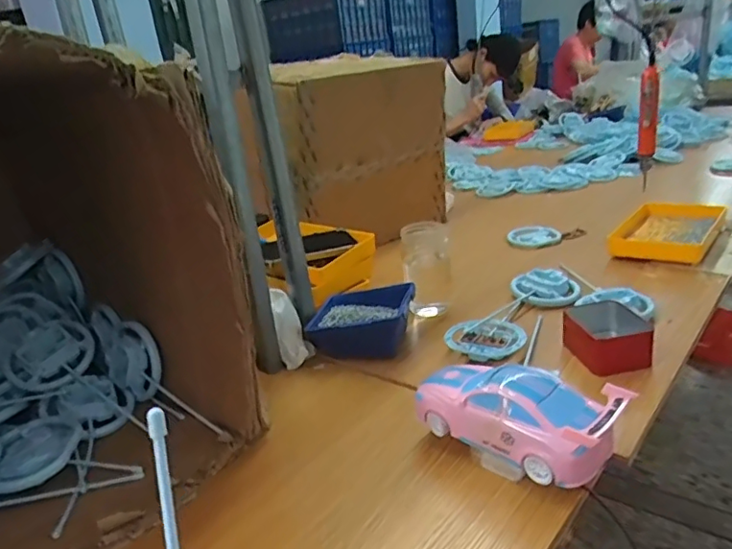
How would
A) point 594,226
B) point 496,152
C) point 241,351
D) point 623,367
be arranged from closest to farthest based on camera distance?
point 241,351 → point 623,367 → point 594,226 → point 496,152

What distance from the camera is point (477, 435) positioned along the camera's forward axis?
535 mm

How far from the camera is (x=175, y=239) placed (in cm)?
63.1

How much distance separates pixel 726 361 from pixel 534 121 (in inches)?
37.32

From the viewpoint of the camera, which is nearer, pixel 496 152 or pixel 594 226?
pixel 594 226

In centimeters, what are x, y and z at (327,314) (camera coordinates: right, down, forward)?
(-5.5, 5.7, 81.4)

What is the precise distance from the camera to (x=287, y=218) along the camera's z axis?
74.8 cm

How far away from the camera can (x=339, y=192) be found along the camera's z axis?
1071 mm

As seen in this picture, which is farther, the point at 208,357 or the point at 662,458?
the point at 662,458

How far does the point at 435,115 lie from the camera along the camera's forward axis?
1114 millimetres

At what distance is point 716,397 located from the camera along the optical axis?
5.314 ft

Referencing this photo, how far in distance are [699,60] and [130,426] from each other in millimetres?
1523

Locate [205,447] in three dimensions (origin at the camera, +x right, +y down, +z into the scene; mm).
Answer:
(-174, 188, 618)

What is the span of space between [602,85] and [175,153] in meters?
1.555

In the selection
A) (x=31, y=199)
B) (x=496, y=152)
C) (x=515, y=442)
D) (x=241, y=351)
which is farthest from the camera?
(x=496, y=152)

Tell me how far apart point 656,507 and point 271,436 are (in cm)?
112.3

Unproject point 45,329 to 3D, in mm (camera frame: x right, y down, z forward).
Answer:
(-417, 72, 742)

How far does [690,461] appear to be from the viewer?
1.445 meters

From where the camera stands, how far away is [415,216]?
116.8 centimetres

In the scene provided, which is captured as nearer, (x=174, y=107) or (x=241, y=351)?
(x=174, y=107)

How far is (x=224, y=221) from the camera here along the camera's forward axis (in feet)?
1.838

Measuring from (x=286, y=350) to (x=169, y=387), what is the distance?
6.25 inches

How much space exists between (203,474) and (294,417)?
5.31 inches
